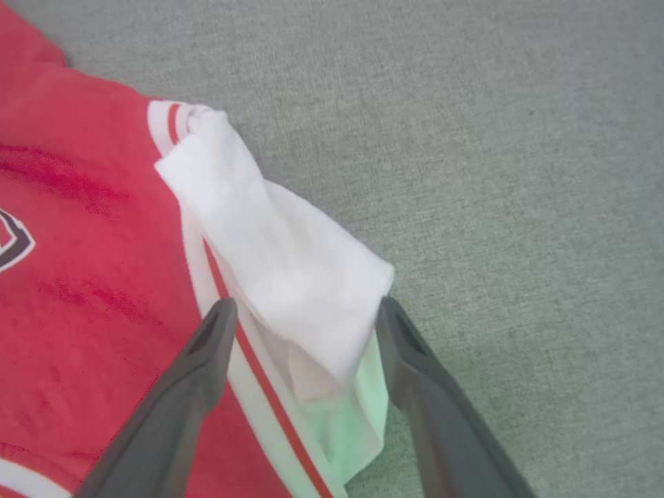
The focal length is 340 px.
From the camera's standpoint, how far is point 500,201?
14.4 centimetres

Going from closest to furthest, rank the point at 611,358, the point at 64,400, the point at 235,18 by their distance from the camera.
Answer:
1. the point at 64,400
2. the point at 611,358
3. the point at 235,18

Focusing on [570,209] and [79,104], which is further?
[570,209]

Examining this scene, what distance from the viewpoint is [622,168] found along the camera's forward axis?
0.507 feet

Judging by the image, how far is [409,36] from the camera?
0.168 m

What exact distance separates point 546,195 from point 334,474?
13.4cm

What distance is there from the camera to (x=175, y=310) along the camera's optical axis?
0.388 feet

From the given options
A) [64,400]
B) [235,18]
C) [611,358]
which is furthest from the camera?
[235,18]

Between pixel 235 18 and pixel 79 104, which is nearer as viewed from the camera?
pixel 79 104

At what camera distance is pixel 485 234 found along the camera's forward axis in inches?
5.48

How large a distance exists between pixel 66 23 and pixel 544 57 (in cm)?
24.4

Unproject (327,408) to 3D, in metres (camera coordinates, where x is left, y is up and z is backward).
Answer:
(0.002, -0.051, -0.111)

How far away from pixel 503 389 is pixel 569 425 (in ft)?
0.083

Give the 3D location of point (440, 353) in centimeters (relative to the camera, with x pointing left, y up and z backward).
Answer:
(-3.9, -3.8, -12.8)

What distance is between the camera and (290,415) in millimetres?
112

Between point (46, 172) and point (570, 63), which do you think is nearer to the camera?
point (46, 172)

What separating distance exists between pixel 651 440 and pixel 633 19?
0.204 meters

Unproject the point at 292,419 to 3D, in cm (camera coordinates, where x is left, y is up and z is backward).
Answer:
(1.3, -5.6, -11.2)

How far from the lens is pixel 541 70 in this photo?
16.7 cm

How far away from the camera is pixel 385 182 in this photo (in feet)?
0.467

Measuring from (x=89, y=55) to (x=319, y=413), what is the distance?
195mm

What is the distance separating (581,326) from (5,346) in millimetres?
211

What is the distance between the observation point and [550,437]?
0.124 meters
